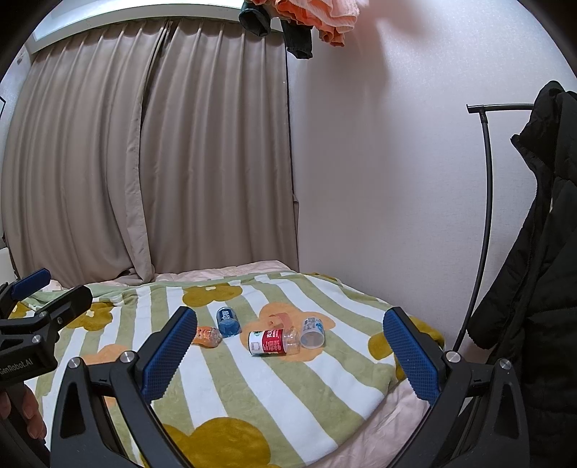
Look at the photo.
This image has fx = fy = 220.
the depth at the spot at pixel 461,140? ~52.0 cm
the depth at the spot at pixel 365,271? ~99.6 cm
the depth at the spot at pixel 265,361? ~49.5 cm
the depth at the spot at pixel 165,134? ~101.0 cm
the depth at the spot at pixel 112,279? ~89.6 cm
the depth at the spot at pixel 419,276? ~74.8 cm
